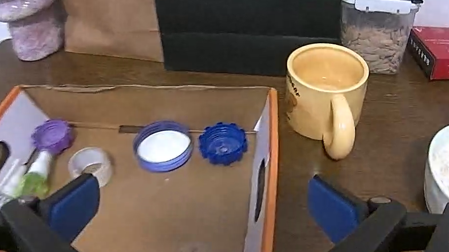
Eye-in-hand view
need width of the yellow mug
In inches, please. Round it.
Probably around 3 in.
